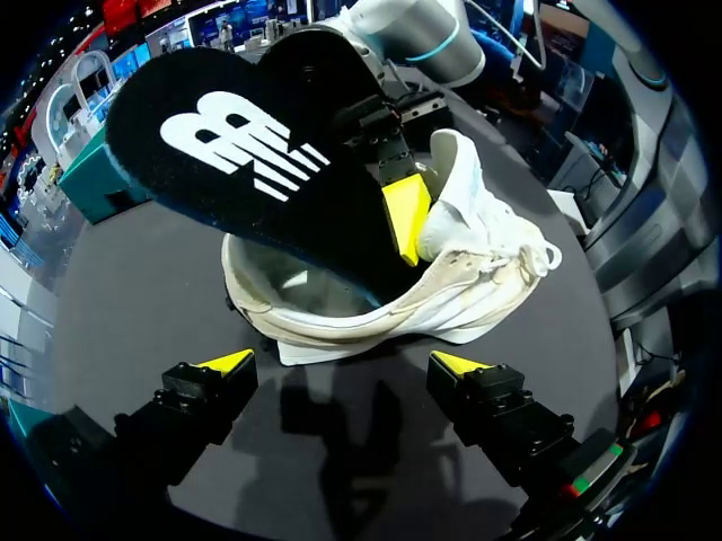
Let me know the depth of the spot at pixel (549, 275). Give it in centimeters. Reply in plain English.
Roughly 22.9 cm from the viewpoint.
Tell me the distance from the viewpoint to the spot at pixel (443, 250). Give it in centimeters. Reply in plain English.
About 10.4 cm from the camera.
I need the actual distance from the spot at pixel (402, 322) to the spot at pixel (389, 186), not the on-screen one. Give it in centimeters. Reply in plain English.
roughly 7.0 cm
How far away does the spot at pixel (402, 322) sit from the point where this was shot in centimeters? Reply in plain English.
12.1 cm.
Looking from the camera, how much further away is the spot at pixel (169, 313) than the spot at pixel (428, 448) in centimeters? Reply in plain English.
It's 5.0 cm farther away.
Which has the larger depth value, the spot at pixel (492, 386) or the spot at pixel (389, 186)? Reply in plain English.
The more distant is the spot at pixel (389, 186).
Straight-line distance, the spot at pixel (443, 250) to the spot at pixel (549, 275) in centimeters? Reply in plain English.
I get 24.7 cm.
